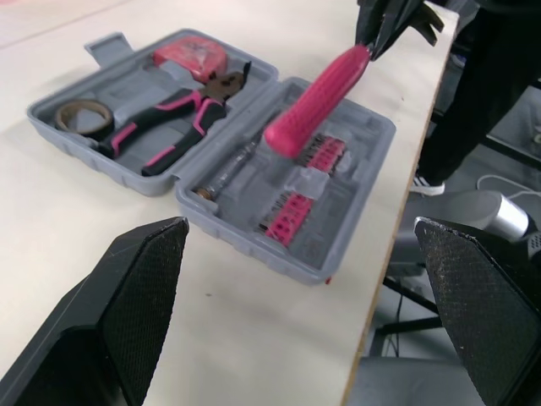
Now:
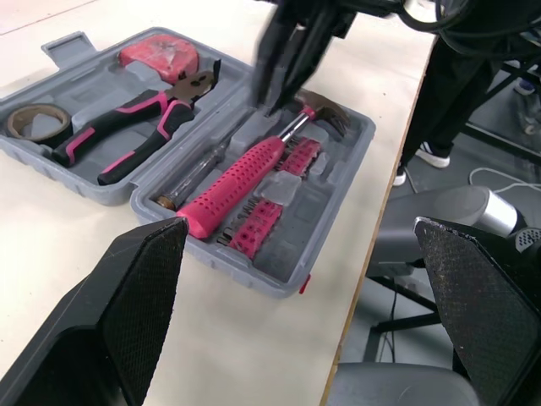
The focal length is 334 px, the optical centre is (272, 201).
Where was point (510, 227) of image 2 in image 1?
[521, 231]
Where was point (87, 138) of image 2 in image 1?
[131, 132]
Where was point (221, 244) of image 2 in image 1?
[259, 233]
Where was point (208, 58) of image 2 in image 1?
[236, 60]
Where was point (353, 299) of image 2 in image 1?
[379, 289]
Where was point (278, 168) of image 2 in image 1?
[306, 165]
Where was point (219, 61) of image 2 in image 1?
[249, 63]
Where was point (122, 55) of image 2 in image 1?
[156, 55]
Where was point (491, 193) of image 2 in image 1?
[503, 198]
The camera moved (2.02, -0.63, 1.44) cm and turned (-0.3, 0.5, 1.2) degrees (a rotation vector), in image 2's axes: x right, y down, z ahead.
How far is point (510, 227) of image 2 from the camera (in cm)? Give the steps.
Same point in image 1: (521, 231)
Lens distortion: small
With the camera's turn undone = (521, 231) rotated by (0.3, -0.5, -1.2) degrees = (517, 224)
Shift in x = 517 - 510 = 7 px, too small to triangulate
Estimated depth ≈ 36.1 cm
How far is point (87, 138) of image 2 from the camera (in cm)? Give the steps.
Same point in image 1: (131, 132)
Lens distortion: small
With the camera's turn undone = (131, 132) rotated by (0.3, -0.5, -1.2) degrees = (126, 133)
Shift in x = 126 - 87 = 39 px
Pixels from centre = 126 - 272 = -146 px
Depth = (focal length · move right - pixels from centre · move ahead) / shift = (334 · 2.02 - (-146) · 1.44) / 39 = (674.68 - (-210.24)) / 39 = 884.92 / 39 = 22.7 cm
